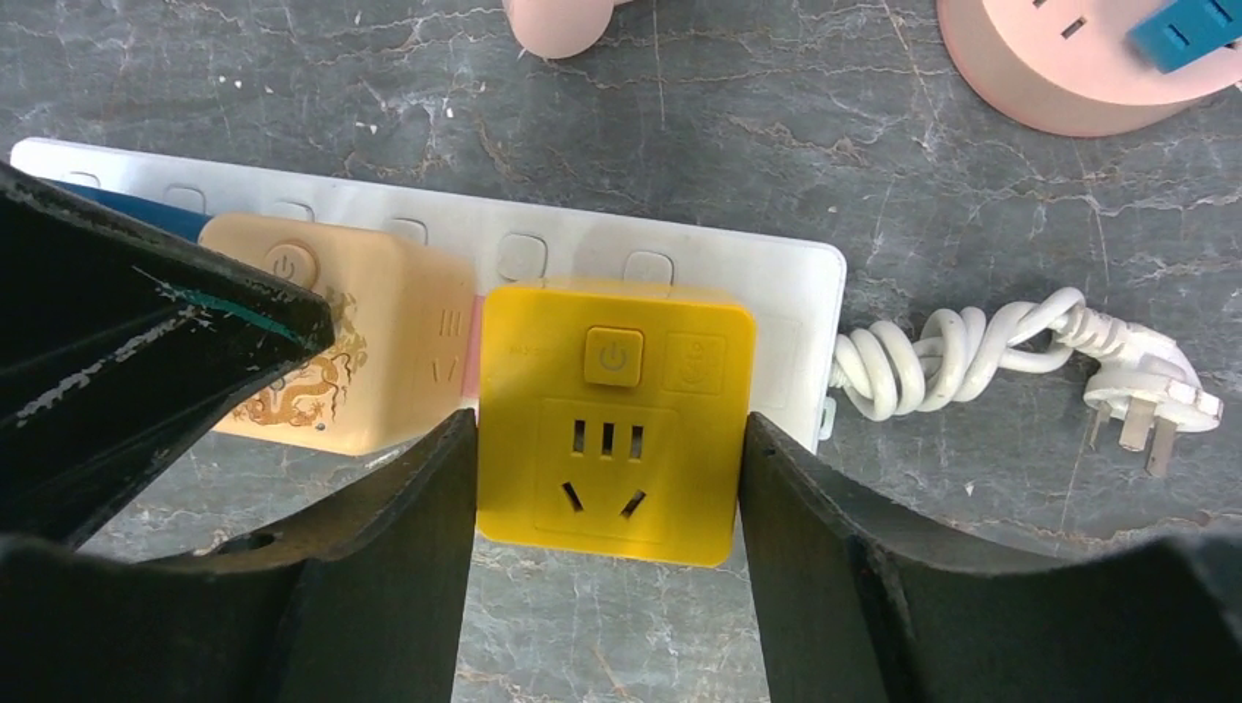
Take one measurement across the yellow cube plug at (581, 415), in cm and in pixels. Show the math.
Actual size ≈ 5.7 cm
Opposite edges: (480, 406), (742, 431)
Size in the image = √((742 − 480)² + (431 − 406)²) = 263 px
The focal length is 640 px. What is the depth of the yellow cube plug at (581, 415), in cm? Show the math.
Distance from the camera = focal length × actual size / size in the image = 640 × 5.7 / 263 = 13.9 cm
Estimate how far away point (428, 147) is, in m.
0.24
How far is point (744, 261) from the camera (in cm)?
19.9
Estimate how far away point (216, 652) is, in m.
0.06
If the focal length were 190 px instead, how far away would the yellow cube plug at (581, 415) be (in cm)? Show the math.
Distance from the camera = focal length × actual size / size in the image = 190 × 5.7 / 263 = 4.1 cm
